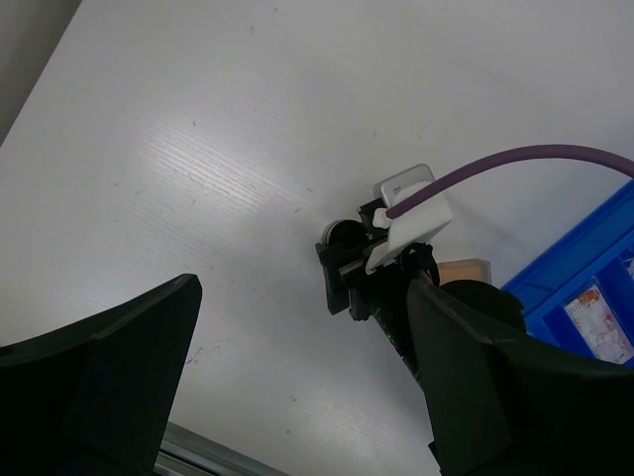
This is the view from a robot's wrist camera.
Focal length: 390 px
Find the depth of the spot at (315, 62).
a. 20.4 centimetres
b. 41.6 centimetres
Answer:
b. 41.6 centimetres
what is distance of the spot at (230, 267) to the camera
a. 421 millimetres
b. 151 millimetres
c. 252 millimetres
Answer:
a. 421 millimetres
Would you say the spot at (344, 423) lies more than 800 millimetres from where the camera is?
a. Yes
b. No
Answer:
b. No
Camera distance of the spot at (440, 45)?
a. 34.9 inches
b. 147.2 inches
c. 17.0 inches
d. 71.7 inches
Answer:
c. 17.0 inches
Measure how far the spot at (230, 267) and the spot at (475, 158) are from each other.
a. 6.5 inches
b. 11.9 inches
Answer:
b. 11.9 inches
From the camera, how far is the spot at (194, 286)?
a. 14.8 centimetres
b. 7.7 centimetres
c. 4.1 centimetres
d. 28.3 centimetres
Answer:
a. 14.8 centimetres
